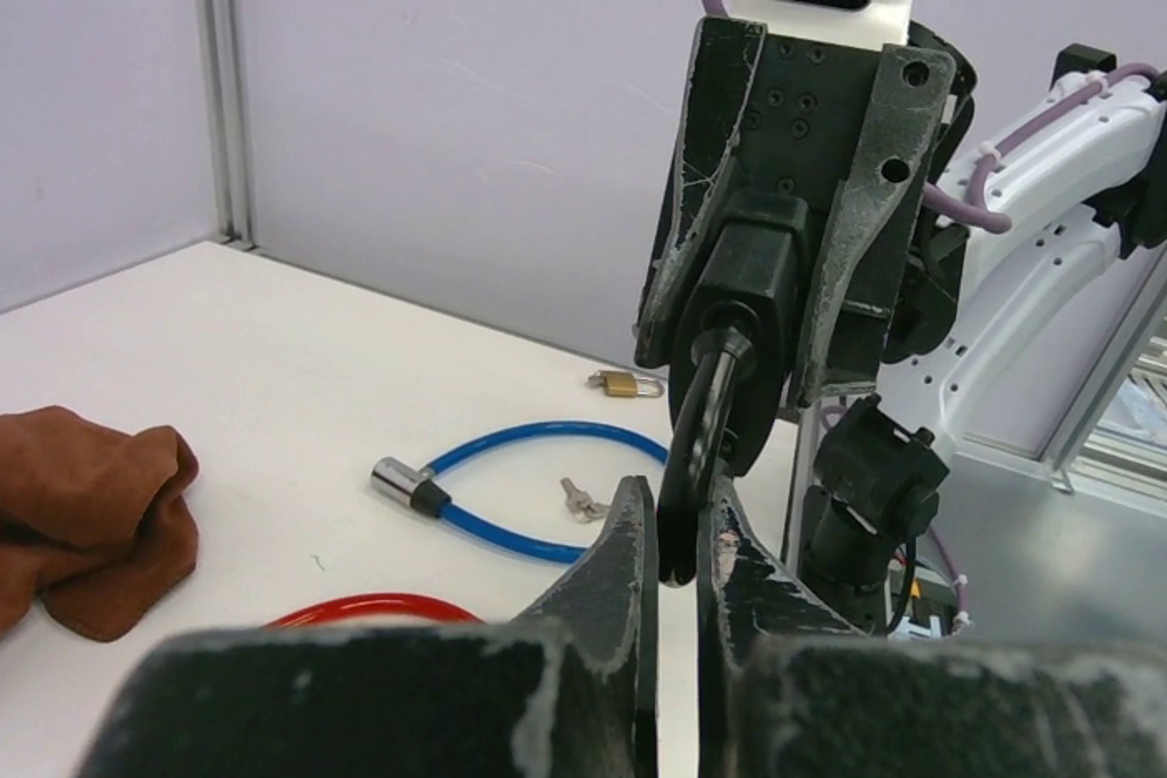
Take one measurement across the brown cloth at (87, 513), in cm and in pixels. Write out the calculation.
Real span ~ 12.6 cm
Endpoints: (87, 421), (87, 635)
Span in pixels = 635 - 421 = 214 px
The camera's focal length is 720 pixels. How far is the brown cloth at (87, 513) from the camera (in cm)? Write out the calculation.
Distance from the camera = focal length * real span / span in pixels = 720 * 12.6 / 214 = 42.4 cm
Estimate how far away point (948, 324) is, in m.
0.352
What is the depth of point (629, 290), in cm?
83.2
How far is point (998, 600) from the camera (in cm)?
60.8
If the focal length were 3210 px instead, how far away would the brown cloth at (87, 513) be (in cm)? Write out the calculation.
Distance from the camera = focal length * real span / span in pixels = 3210 * 12.6 / 214 = 189.0 cm
